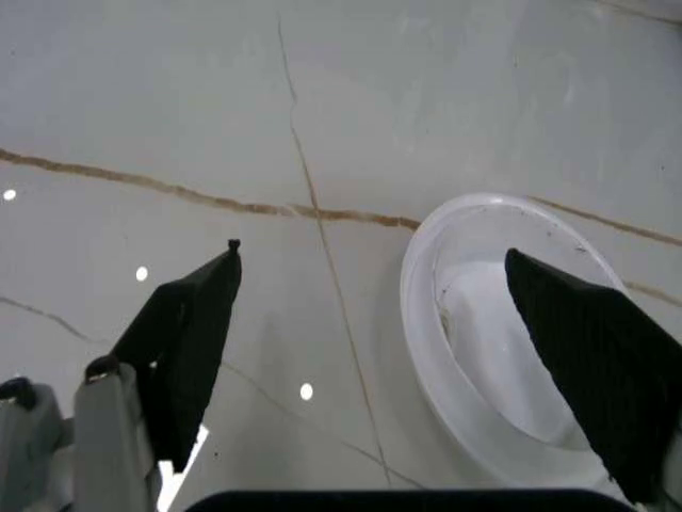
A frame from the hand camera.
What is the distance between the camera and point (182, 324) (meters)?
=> ~0.081 m.
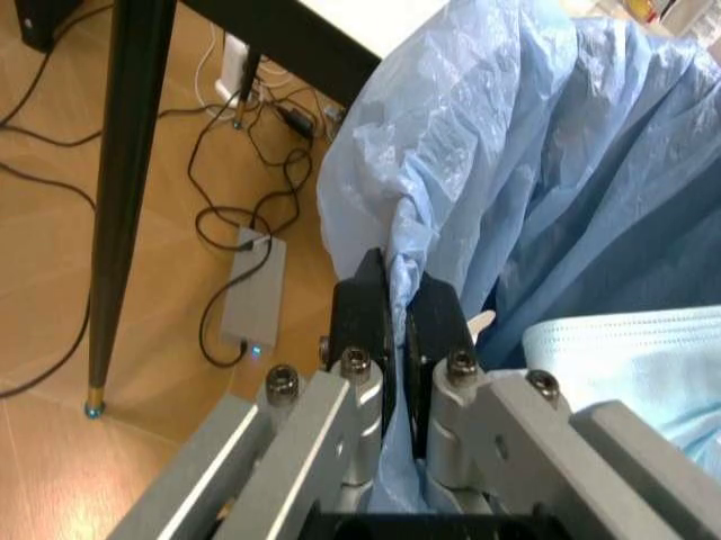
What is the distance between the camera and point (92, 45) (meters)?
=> ~1.125 m.
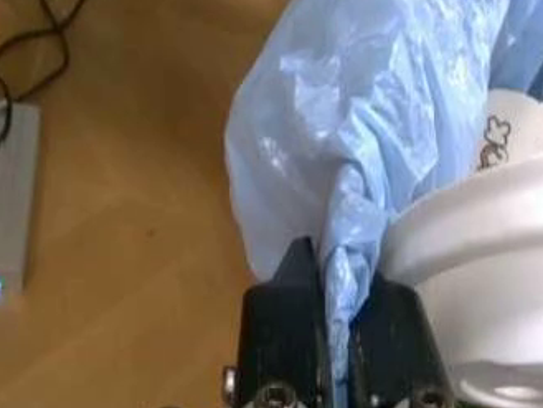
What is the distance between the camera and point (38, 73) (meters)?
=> ~1.061 m.
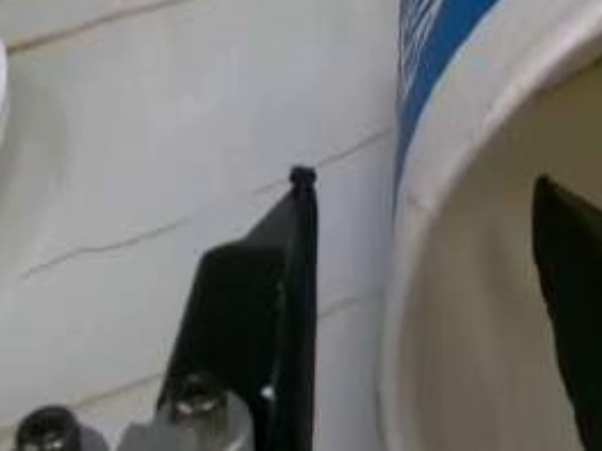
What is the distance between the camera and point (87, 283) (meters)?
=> ~0.188 m.
